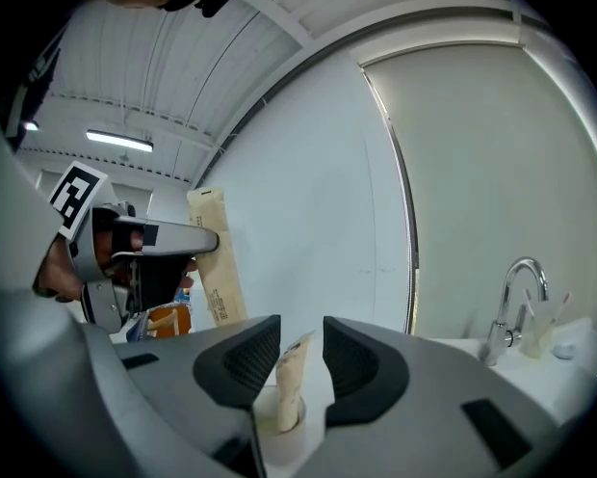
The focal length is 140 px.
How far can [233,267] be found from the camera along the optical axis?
0.158 metres

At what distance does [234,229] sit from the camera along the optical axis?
3.946ft

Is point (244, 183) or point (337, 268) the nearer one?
point (337, 268)

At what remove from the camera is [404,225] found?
0.390 m

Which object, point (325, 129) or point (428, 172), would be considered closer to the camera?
point (428, 172)

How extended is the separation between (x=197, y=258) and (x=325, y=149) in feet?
2.368

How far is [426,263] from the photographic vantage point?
45.2 centimetres

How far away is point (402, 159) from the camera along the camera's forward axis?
0.520 m

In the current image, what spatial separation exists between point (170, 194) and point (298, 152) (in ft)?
13.297

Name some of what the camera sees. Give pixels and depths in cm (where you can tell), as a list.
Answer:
- paper-wrapped toothbrush [213, 253]: 14.8 cm
- cup [277, 426]

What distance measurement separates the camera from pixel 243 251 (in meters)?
1.038

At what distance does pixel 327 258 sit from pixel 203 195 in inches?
19.06

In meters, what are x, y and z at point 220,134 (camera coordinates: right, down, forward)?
(-1.194, -1.593, 1.790)

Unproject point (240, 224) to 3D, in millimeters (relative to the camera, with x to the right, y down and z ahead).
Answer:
(-476, -123, 1140)

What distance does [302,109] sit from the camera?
2.725 feet

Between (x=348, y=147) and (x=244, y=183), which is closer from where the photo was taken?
(x=348, y=147)

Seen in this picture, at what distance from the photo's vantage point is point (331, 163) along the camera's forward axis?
1.999 ft

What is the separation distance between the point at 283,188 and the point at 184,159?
300.4 centimetres
